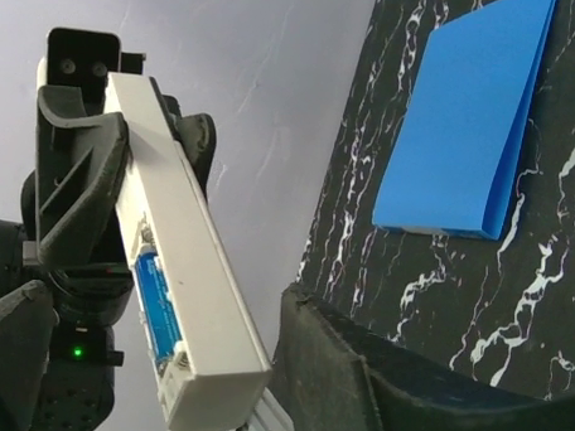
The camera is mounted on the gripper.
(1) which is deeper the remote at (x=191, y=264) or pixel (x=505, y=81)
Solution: pixel (x=505, y=81)
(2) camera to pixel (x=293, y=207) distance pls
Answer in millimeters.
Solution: 798
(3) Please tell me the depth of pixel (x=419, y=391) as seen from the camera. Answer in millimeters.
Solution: 75
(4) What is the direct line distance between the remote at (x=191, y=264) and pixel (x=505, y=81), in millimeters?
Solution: 436
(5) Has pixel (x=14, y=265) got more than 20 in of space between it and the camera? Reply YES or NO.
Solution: NO
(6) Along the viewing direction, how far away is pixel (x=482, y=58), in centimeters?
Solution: 54.9
